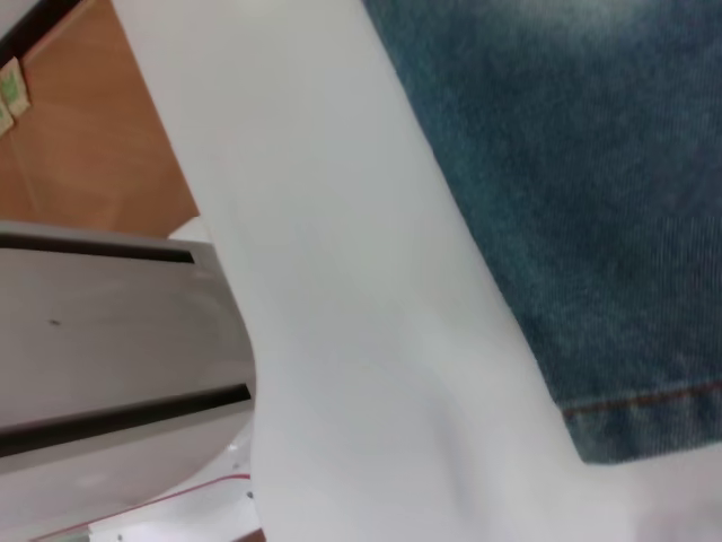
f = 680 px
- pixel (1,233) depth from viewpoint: 501 millimetres
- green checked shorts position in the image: Green checked shorts not found
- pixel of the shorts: (632,418)
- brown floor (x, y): (90,147)
